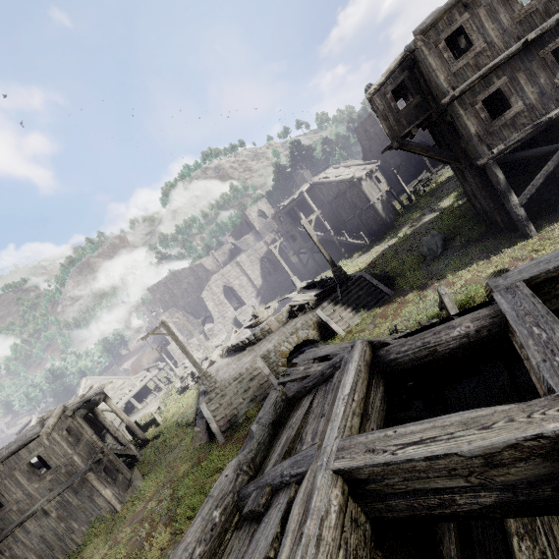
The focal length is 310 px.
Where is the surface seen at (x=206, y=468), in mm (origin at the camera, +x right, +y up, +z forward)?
(-3130, -8149, 13551)

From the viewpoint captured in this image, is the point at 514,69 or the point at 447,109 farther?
the point at 447,109

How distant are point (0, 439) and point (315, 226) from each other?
88.7m

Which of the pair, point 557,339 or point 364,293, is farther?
point 364,293

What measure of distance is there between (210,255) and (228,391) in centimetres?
5774

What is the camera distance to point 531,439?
93.4 inches

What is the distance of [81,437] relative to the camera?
1654cm

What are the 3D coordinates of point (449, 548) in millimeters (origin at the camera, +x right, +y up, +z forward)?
(2544, -4024, 4638)

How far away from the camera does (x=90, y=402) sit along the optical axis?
19249 mm

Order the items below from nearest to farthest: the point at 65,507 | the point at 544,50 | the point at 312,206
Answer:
the point at 544,50
the point at 65,507
the point at 312,206

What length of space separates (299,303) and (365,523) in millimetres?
17083

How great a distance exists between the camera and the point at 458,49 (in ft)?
50.5

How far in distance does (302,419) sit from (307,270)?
3683 cm

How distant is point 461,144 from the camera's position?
14.1 meters

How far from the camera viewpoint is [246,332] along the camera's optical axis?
2387 cm

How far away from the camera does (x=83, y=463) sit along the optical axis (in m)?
15.4

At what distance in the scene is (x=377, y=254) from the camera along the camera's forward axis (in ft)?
92.1

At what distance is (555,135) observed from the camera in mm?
13427

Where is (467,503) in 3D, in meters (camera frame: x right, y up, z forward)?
(1.66, -1.98, 2.75)

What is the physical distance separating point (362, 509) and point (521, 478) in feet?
5.12

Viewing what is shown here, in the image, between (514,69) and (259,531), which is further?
(514,69)

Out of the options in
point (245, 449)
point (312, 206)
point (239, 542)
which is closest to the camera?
point (239, 542)

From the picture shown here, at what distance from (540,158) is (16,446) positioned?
27.0 meters
